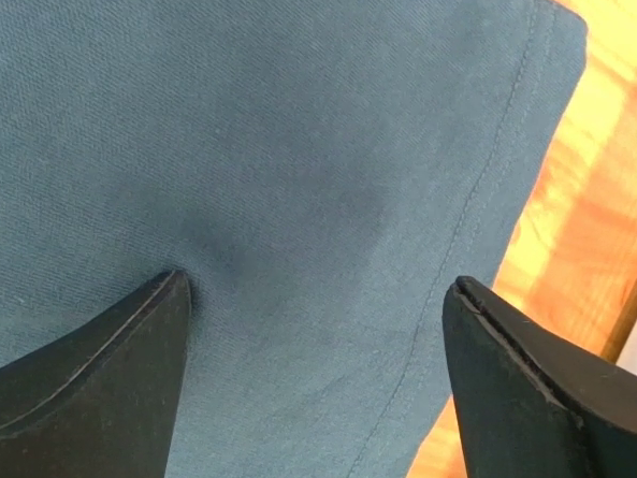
> Now determine: the spot at pixel (553, 12) or the spot at pixel (212, 151), which is farther from the camera?
the spot at pixel (553, 12)
> Camera distance of the spot at pixel (274, 208) (centimeters)?
about 15.9 centimeters
> Work out how far the spot at pixel (274, 208) is from the spot at pixel (260, 461). [centimeters]
about 6.8 centimeters
> Using depth, how far is the spot at pixel (553, 12) from the spot at pixel (348, 40) (centimeters)?
about 6.7 centimeters
> Give me the depth of the spot at pixel (380, 343). [centimeters]
about 18.9 centimeters
